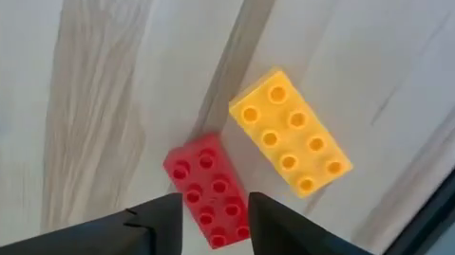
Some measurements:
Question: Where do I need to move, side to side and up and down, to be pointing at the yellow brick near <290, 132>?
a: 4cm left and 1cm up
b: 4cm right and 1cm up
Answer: b

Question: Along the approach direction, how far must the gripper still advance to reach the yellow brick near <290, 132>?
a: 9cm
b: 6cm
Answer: b

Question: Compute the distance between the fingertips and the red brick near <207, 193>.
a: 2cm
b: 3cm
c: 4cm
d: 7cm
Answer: d

